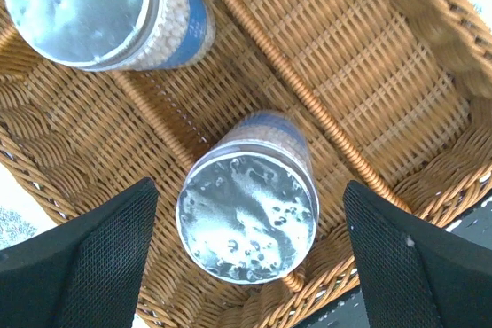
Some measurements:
Query: side-to-side offset of the wicker tray located at 355,47 from fingertips
Roughly is fine. Tell me briefly.
Result: 7 cm right or so.
Query: Distance of the silver-lidded shaker located at 248,208 from the gripper fingertips? Roughly is fine. Tell me briefly.
Result: About 1 cm from the silver-lidded shaker located at 248,208.
Query: How far to go forward till I'm level with the wicker tray located at 355,47? Roughly is fine. Tell me briefly.
Result: 15 cm.
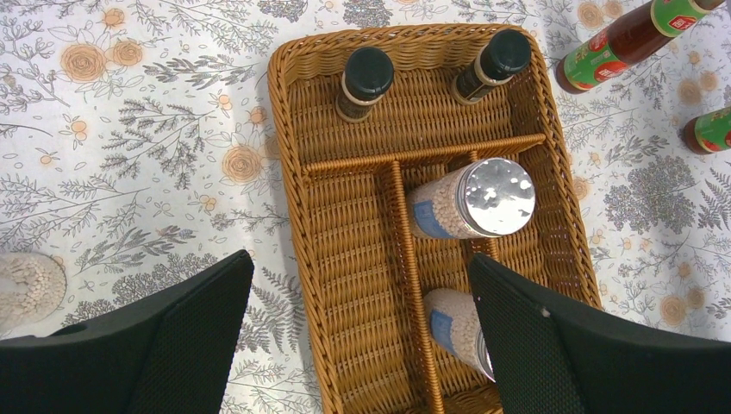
Query: side-to-side offset of the black-lidded jar located at 501,60 from fingertips
Roughly is fine. Tell me briefly.
Result: 12 cm right or so.
Query: Distance of the wicker tray located at 356,164 from the gripper fingertips? Roughly is fine. Tell me briefly.
Result: About 21 cm from the wicker tray located at 356,164.
Query: How far to go forward till I'm level with the black-lidded jar located at 501,60? Roughly is fine. Tell me briefly.
Result: 23 cm.
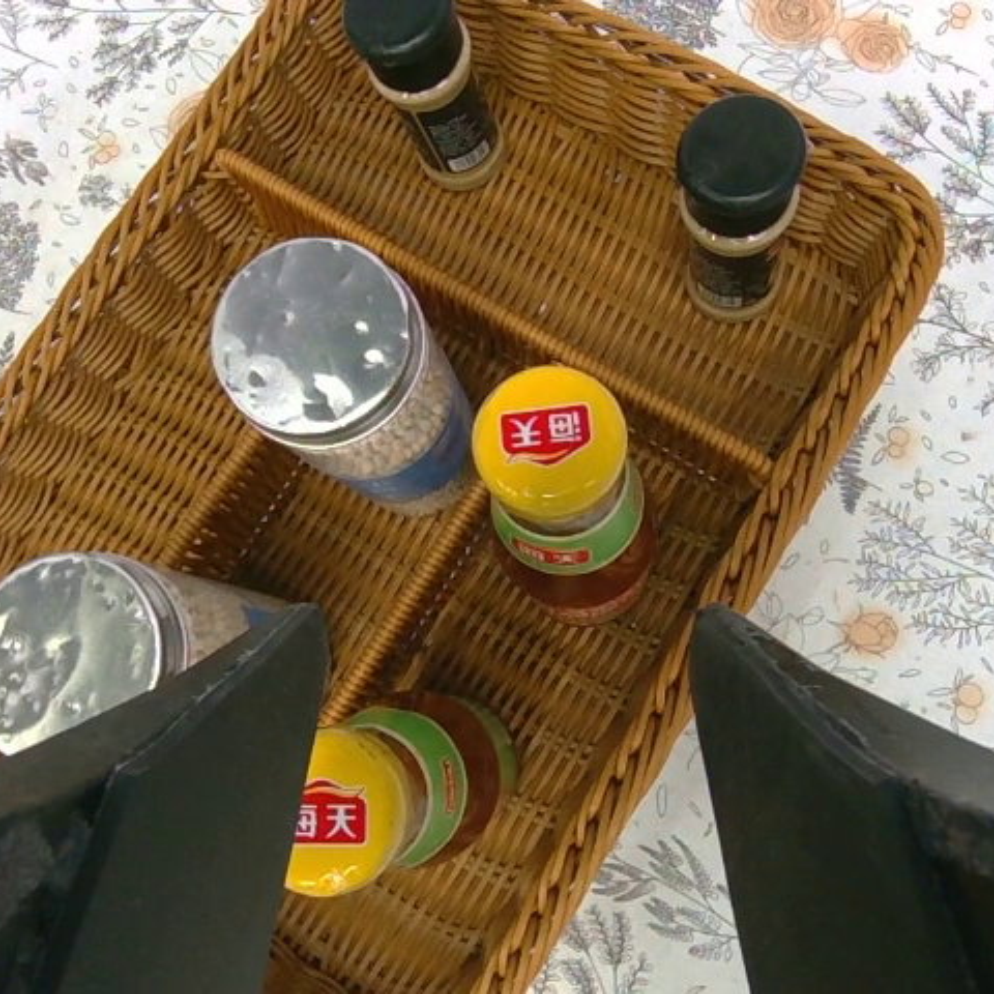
Query: side-to-side offset of the jar located at 336,377 from fingertips
Roughly is fine. Tell me briefly.
Result: 5 cm left or so.
Query: Distance of the yellow cap located at 551,423 from the gripper fingertips? Roughly is fine. Tell me briefly.
Result: About 6 cm from the yellow cap located at 551,423.
Query: How far to go forward till I'm level with the jar located at 336,377? Roughly is fine. Tell me briefly.
Result: 10 cm.
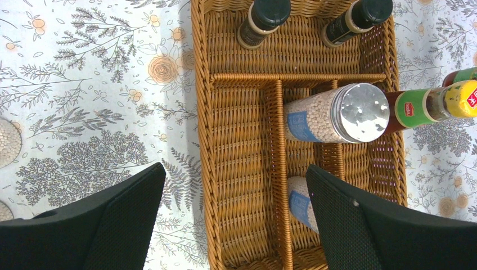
Query: side-to-side offset of the sauce bottle located at 421,107 from fingertips
Roughly is fine. Tell me briefly.
Result: 18 cm right or so.
Query: Distance of the wicker tray located at 249,81 from the gripper fingertips? Roughly is fine. Tell me briefly.
Result: About 19 cm from the wicker tray located at 249,81.
Query: How far to go forward till I'm level with the sauce bottle located at 421,107? Roughly is fine. Tell me briefly.
Result: 9 cm.
